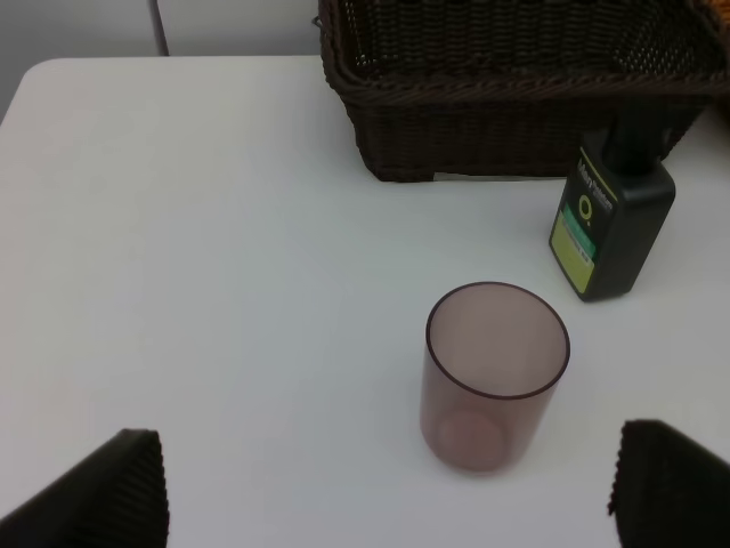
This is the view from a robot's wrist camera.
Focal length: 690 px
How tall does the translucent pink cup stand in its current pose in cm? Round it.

I'd say 9cm.

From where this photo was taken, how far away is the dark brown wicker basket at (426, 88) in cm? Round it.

The depth is 45cm.

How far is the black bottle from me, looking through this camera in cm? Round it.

It's about 39cm away.

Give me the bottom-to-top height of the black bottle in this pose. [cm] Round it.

Its top is 13cm up.

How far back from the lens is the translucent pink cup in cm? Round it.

Somewhere near 38cm.

